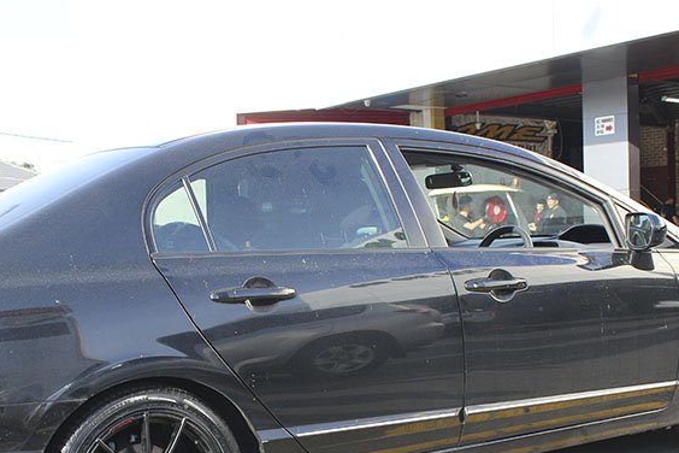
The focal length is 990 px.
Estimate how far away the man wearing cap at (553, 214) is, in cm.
468.4
